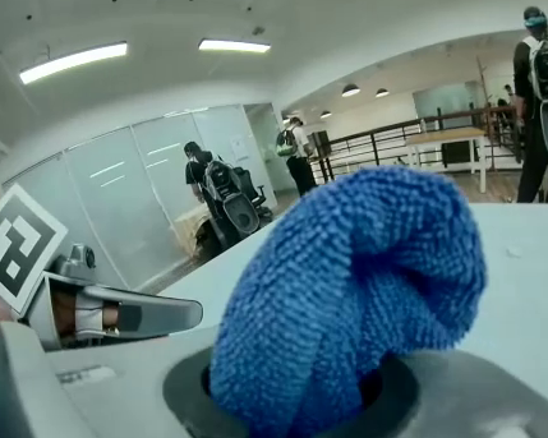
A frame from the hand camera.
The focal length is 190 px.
How far away does the spot at (129, 120) sit from the point where this was shot?
1: 18.3 ft
2: 8.5 ft
2: 8.5 ft

So is the spot at (150, 221) further from the camera than 4.5 ft, would you say?
1: No
2: Yes
2: Yes

What's the range from the camera to the spot at (309, 50)?
1: 4.8 ft
2: 7.2 ft
3: 10.8 ft
4: 16.1 ft
3: 10.8 ft

What's the depth of the spot at (203, 84) in this frame?
1: 7.1 ft
2: 4.7 ft
3: 10.6 ft
4: 16.0 ft
3: 10.6 ft

What distance separates the spot at (176, 133) from the camera?
1: 6.8 ft
2: 10.2 ft
2: 10.2 ft

what is distance of the spot at (295, 42) to the camera
1: 7.6 ft
2: 22.7 ft
3: 11.0 ft
4: 15.8 ft
3: 11.0 ft

